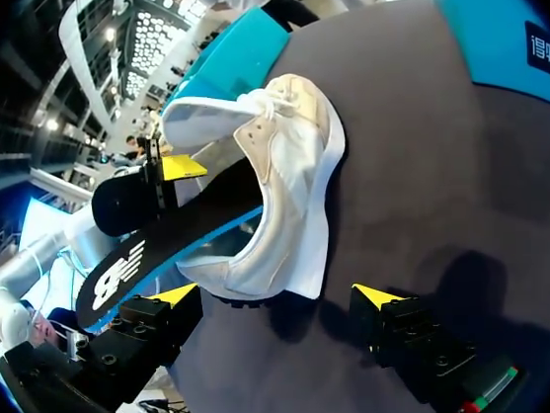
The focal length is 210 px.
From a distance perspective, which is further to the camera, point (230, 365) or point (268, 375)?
point (230, 365)

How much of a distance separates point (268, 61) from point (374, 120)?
1.162 feet

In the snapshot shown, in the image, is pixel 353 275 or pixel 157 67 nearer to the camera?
pixel 353 275

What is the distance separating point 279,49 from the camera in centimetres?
42.8

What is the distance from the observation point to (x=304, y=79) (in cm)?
22.3

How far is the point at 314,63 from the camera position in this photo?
1.031 feet

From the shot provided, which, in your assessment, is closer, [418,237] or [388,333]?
[388,333]

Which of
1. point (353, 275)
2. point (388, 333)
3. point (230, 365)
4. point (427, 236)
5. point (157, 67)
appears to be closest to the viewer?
point (388, 333)

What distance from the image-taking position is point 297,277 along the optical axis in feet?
0.549

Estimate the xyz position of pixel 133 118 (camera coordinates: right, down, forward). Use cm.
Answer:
(-485.7, -308.1, 548.0)

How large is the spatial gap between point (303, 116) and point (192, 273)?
0.563 ft

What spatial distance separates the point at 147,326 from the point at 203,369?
30.8 centimetres

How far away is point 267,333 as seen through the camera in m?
0.206

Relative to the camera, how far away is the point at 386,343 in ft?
0.200

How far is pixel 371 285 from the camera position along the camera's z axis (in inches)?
6.01

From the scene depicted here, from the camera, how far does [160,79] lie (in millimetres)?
5377

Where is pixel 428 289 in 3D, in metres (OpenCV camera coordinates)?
(0.118, 0.063, 0.118)

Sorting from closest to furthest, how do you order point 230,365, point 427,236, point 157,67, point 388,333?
1. point 388,333
2. point 427,236
3. point 230,365
4. point 157,67

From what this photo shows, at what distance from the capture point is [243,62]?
0.373 m

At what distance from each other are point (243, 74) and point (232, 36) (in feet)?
0.342

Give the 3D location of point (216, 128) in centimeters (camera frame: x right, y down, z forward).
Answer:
(-5.2, -7.0, 17.3)

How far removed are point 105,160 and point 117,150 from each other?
413.3 cm

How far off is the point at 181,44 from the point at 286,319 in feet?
26.624
